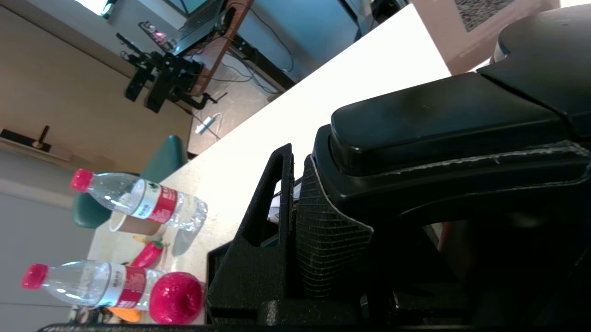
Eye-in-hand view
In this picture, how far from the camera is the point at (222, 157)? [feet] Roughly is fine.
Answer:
2
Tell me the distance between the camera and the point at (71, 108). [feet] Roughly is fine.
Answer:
7
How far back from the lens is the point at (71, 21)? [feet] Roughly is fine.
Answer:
8
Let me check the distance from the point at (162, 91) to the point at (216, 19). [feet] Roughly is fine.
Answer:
1
